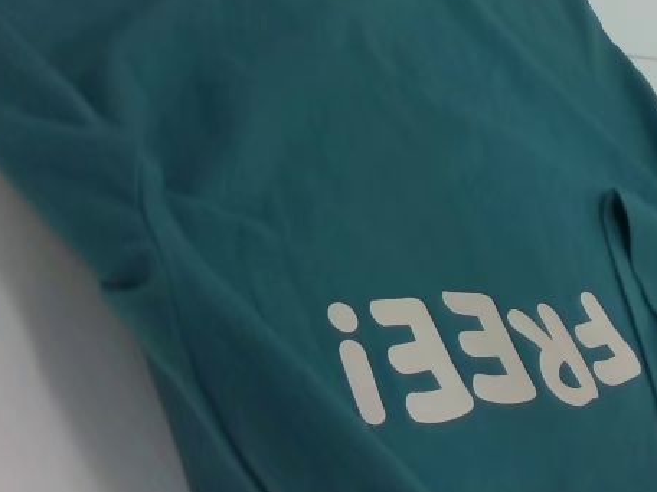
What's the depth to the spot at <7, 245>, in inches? 11.1 in
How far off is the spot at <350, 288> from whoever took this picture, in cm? 34.3 cm
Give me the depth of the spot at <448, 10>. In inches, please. 20.4 in
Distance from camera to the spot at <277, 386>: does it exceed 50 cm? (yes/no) No
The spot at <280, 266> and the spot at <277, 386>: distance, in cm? 6.7 cm
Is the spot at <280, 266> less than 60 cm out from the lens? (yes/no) Yes
